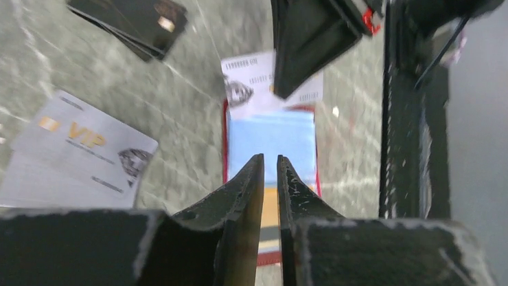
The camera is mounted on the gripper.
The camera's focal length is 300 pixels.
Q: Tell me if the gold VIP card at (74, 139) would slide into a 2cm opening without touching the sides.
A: no
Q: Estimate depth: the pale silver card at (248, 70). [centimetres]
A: 23.7cm
